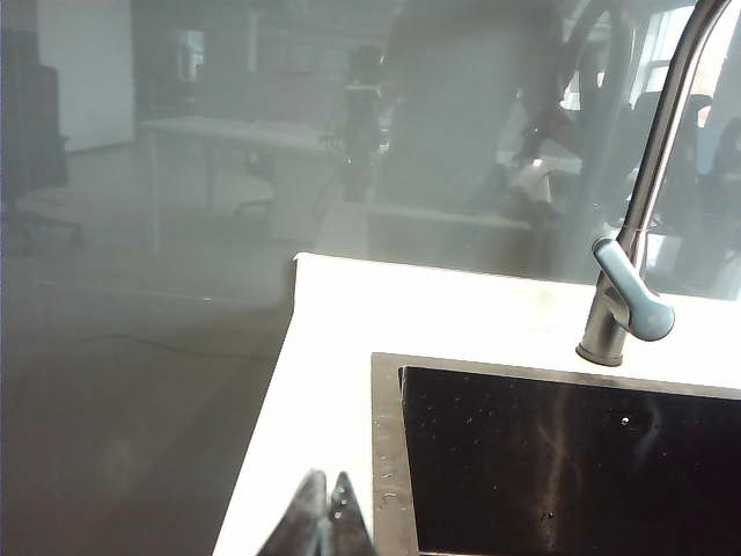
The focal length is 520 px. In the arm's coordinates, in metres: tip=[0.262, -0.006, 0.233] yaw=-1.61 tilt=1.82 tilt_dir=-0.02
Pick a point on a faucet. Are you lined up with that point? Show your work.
Faucet: pixel (626, 307)
Going straight down, the gripper lands: below the picture
Offset right in the picture ≈ 0.238 m
Offset up in the picture ≈ 0.374 m
Picture right, in the arm's axes = (cos(yaw), sin(yaw)) = (cos(-1.61), sin(-1.61)) = (-0.039, -0.999)
Picture up, in the arm's axes = (-sin(yaw), cos(yaw)) = (0.999, -0.039)
Move = offset right × picture right + offset up × picture up = 0.238 × (-0.039, -0.999) + 0.374 × (0.999, -0.039) = (0.364, -0.252) m
Goal = tip + move = (0.262, -0.006) + (0.364, -0.252) = (0.626, -0.258) m
Length of the move = √(0.364² + (-0.252)²) = 0.443 m
Lined up (within 0.02 m)? 0.443 ≥ 0.02, so no
